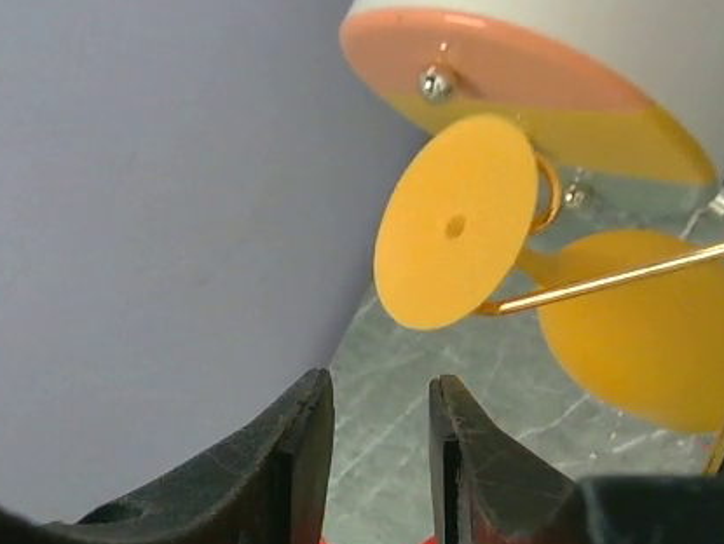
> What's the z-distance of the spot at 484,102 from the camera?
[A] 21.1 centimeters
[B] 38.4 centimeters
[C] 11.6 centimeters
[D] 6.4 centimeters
B
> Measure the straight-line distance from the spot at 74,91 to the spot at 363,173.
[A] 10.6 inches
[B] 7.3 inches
A
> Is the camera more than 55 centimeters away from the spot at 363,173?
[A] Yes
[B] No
A
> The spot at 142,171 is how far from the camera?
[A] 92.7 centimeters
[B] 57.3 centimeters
B
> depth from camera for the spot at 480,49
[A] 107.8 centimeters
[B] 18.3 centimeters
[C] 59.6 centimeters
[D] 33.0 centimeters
D
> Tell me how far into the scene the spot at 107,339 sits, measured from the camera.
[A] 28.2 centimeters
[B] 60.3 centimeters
B
